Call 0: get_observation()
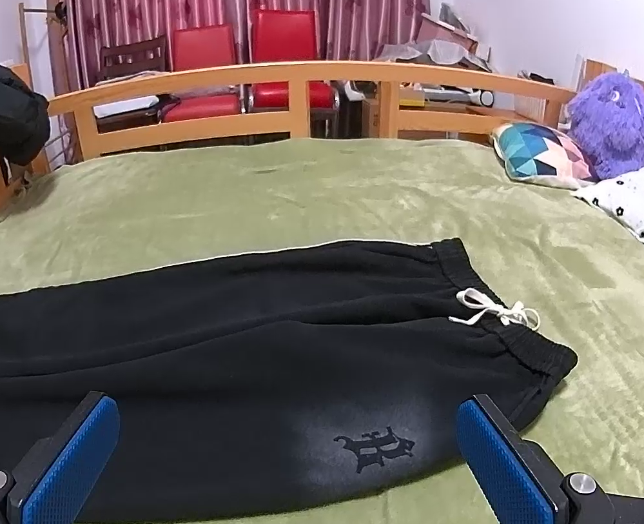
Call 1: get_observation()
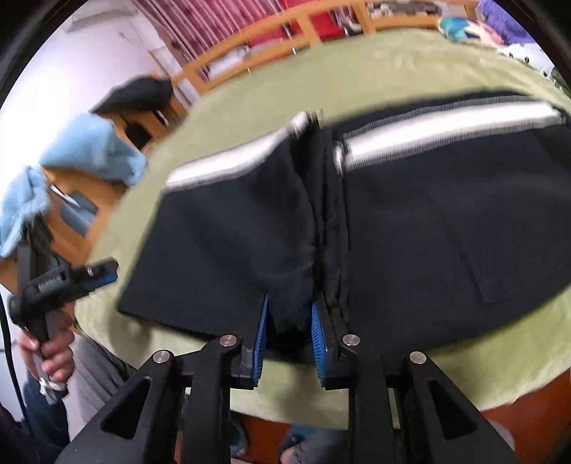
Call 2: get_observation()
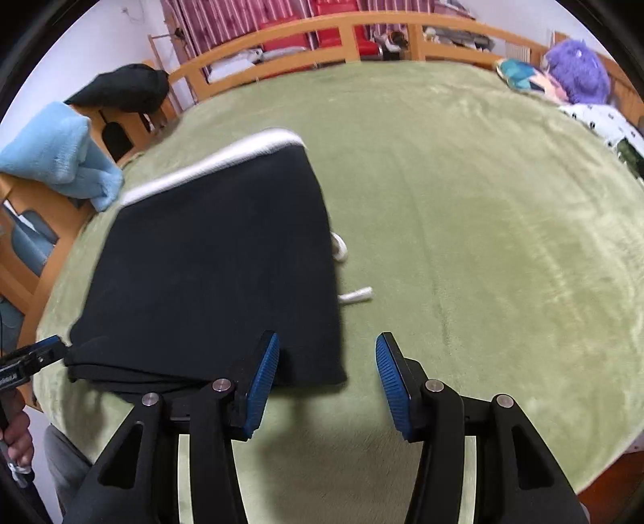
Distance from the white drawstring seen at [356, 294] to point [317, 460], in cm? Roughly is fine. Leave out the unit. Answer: 13
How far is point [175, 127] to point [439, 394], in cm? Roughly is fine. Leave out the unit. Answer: 114
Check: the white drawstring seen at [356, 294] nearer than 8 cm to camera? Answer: No
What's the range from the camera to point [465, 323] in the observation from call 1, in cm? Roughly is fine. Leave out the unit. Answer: 9
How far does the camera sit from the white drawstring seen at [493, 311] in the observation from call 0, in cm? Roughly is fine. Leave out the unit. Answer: 50
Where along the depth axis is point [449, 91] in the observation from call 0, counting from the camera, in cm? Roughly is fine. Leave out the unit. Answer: 201
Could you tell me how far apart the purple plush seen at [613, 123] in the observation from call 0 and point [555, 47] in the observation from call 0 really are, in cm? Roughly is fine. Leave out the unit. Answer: 70
